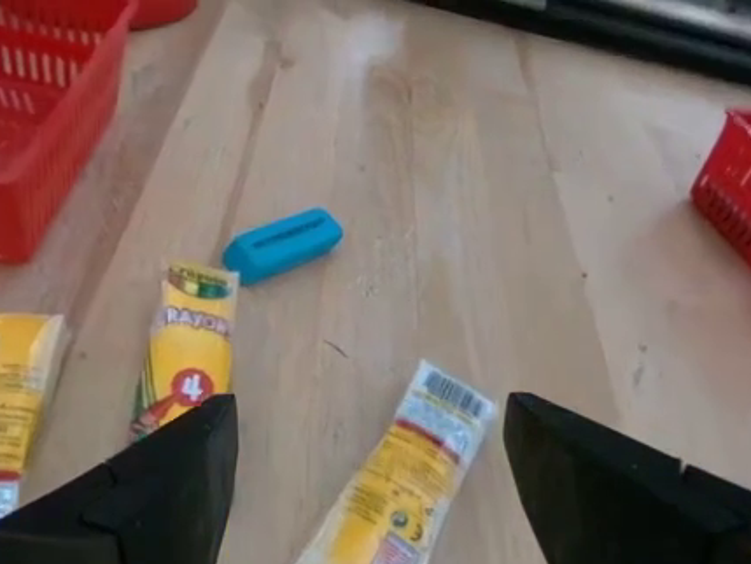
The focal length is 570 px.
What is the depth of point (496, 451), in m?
0.228
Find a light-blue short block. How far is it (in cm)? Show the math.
Position in the image: (282, 244)
Edge pixels: (272, 221), (291, 269)
Span in the image = sqrt((291 - 272)^2 + (269 - 221)^2) = 52 px
Physical span ≈ 2.4 cm
Distance = focal length * physical span / span in the image = 570 * 2.4 / 52 = 26.3 cm
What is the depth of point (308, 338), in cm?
24.4
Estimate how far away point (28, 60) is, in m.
0.301
